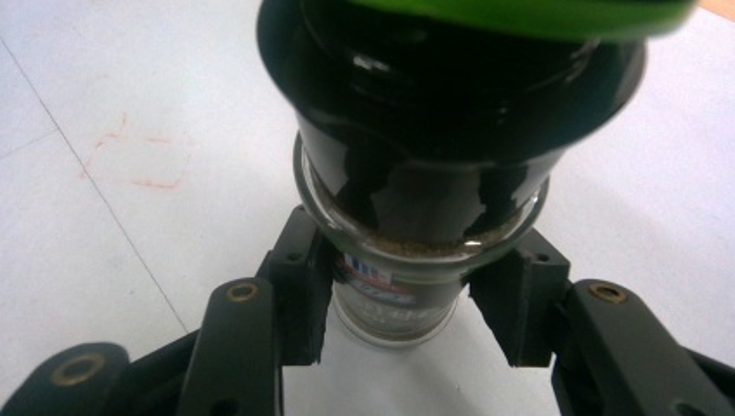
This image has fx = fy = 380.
<question>Which sits closer to the camera, the point at (39, 285) or the point at (543, 342), in this frame?</question>
<answer>The point at (543, 342)</answer>
<question>From the camera, how far is the point at (144, 73)? Roughly is fine. Say it as you would aloud.</question>
<answer>Seven inches</answer>
<question>Between the point at (267, 219) and the point at (71, 70), what's closest to the camera?</question>
<answer>The point at (267, 219)</answer>
